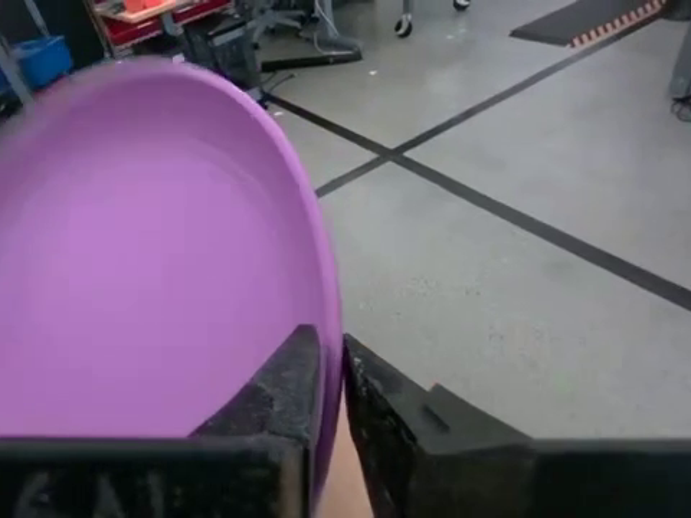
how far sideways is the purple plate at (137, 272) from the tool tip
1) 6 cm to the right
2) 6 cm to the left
2
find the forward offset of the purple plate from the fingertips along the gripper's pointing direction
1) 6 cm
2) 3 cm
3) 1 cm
1
